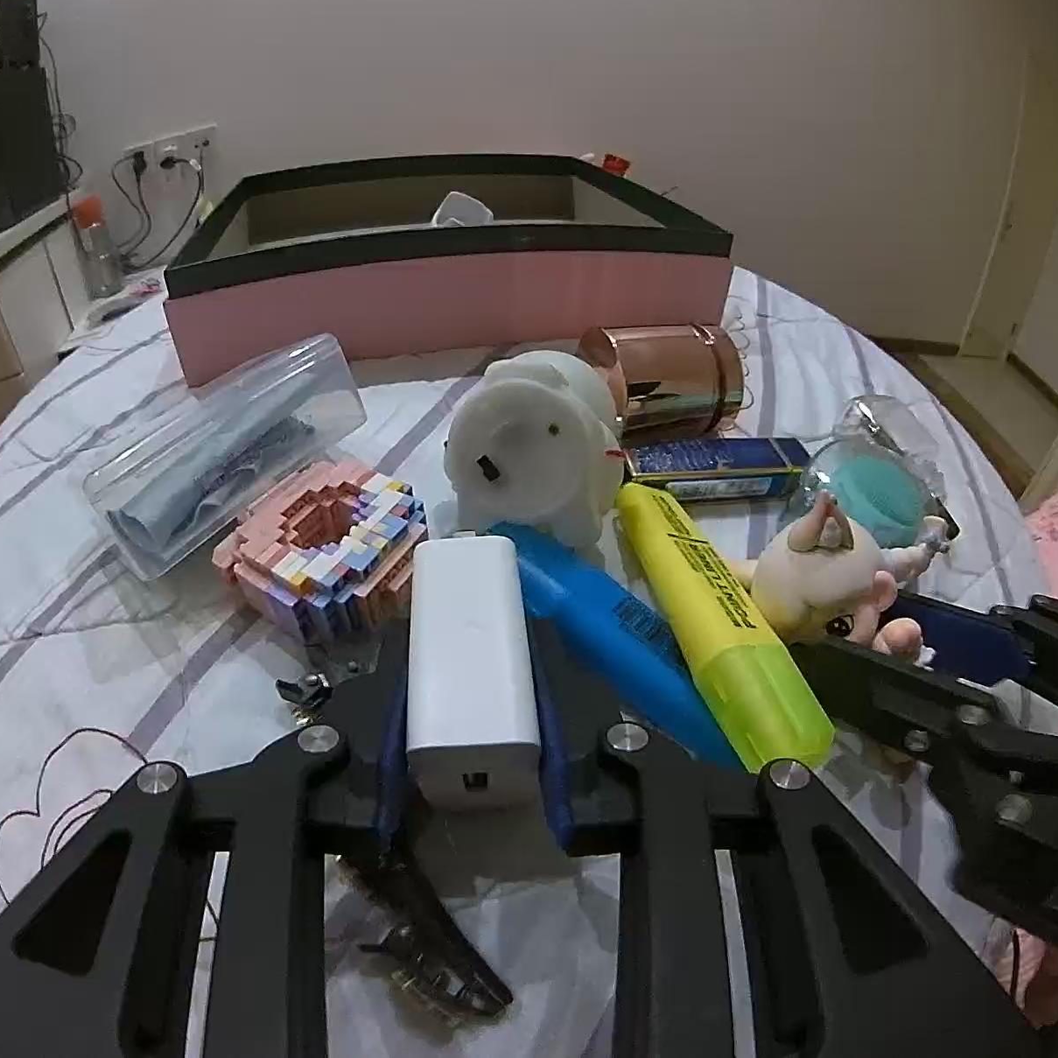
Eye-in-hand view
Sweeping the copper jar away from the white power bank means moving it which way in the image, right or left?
right
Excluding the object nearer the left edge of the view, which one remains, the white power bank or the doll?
the doll
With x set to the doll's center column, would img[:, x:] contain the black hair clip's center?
no
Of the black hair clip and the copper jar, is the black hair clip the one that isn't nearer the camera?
no
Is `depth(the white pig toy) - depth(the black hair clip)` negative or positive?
positive
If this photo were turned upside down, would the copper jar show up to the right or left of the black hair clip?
left
